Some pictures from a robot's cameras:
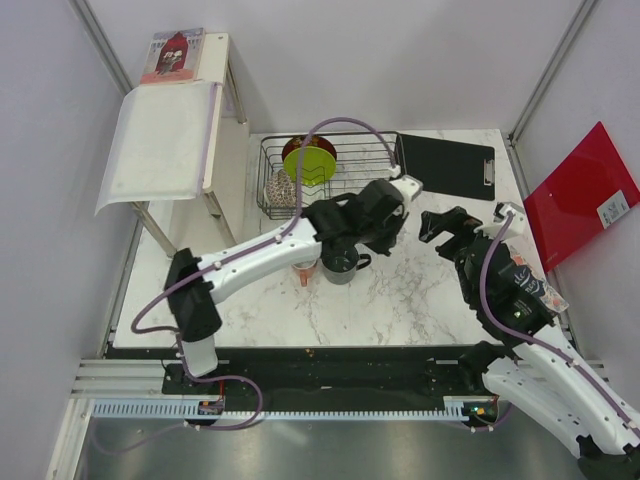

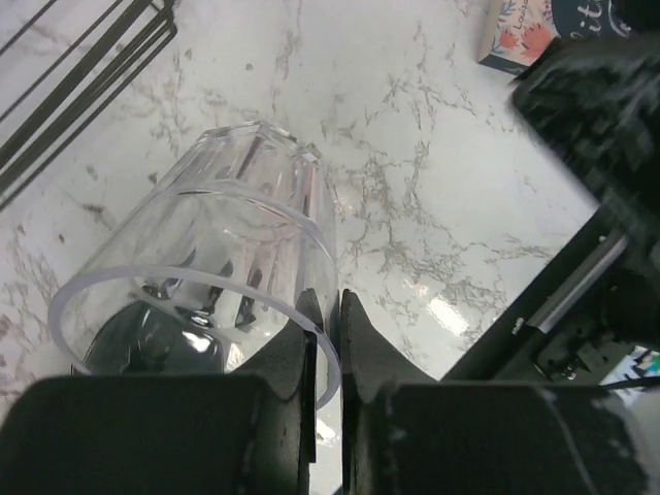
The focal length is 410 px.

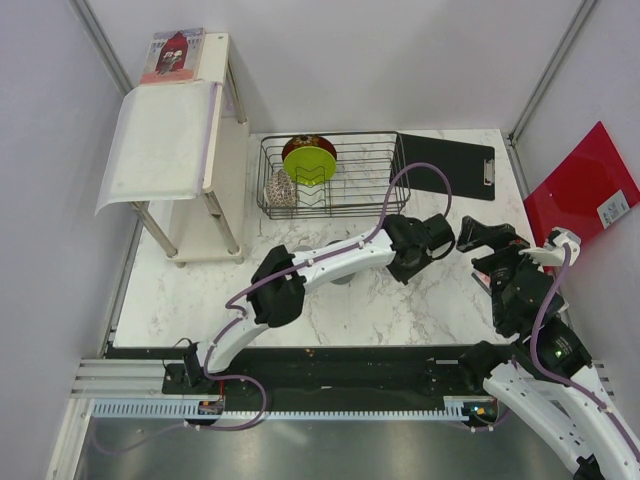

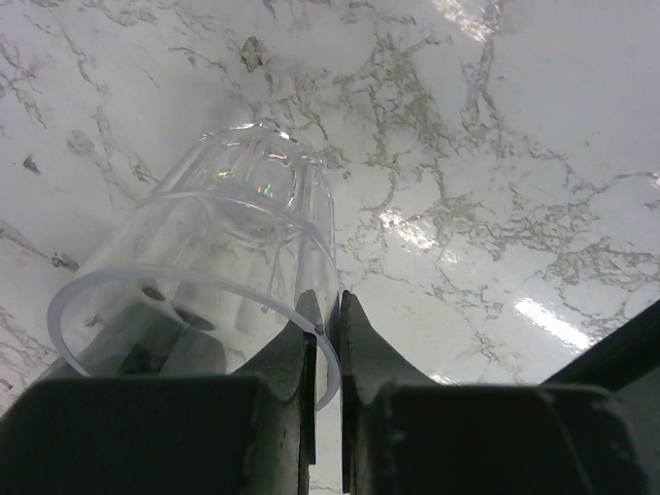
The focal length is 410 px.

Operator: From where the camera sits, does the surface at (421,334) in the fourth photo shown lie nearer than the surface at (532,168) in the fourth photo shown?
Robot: nope
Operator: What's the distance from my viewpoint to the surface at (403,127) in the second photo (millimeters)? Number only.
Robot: 348
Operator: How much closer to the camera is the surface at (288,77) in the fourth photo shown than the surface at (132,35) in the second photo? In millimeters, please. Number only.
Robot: 144
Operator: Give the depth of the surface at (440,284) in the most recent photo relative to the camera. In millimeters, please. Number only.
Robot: 211
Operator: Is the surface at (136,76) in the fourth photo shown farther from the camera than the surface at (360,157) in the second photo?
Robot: nope
